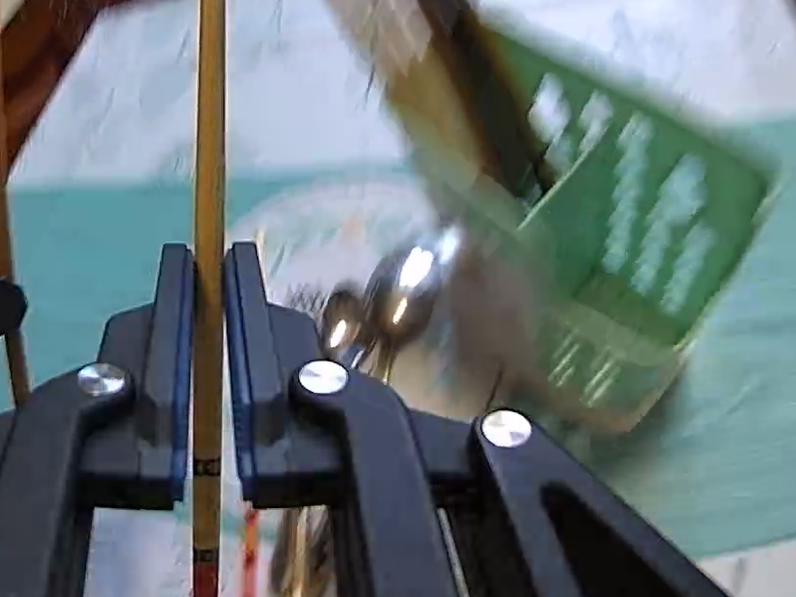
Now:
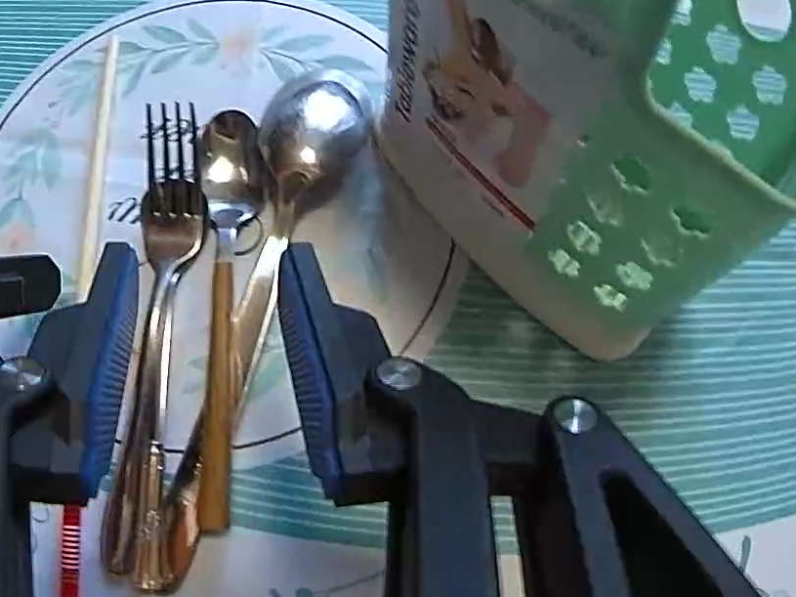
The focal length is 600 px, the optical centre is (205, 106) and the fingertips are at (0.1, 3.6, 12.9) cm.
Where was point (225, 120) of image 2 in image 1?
[342, 289]
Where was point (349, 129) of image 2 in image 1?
[429, 287]
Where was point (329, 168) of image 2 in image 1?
[416, 316]
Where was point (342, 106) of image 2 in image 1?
[424, 269]
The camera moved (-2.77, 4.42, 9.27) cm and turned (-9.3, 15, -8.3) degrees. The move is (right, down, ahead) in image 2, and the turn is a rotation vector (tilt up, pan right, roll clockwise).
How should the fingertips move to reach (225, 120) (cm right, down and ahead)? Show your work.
Match in image 1: (342, 289)
Lens distortion: too large to triangulate
Depth: about 22.2 cm
Right of the camera = (x - centre x) * depth / focal length = (225 - 205) * 22.2 / 600 = 0.7 cm
Down from the camera = (y - centre y) * depth / focal length = (120 - 106) * 22.2 / 600 = 0.5 cm
Offset = (right, down, depth) - fingertips = (0.7, 0.5, 22.2) - (0.1, 3.6, 12.9) = (0.6, -3.1, 9.3) cm
Would closing now pinch that exact spot? no
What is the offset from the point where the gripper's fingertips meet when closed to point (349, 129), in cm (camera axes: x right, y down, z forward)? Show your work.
Match in image 1: (429, 287)
Lens distortion: too large to triangulate
Depth: about 21.5 cm
Right of the camera = (x - centre x) * depth / focal length = (349 - 205) * 21.5 / 600 = 5.2 cm
Down from the camera = (y - centre y) * depth / focal length = (129 - 106) * 21.5 / 600 = 0.8 cm
Offset = (right, down, depth) - fingertips = (5.2, 0.8, 21.5) - (0.1, 3.6, 12.9) = (5.1, -2.8, 8.6) cm
Would closing now pinch that exact spot? no
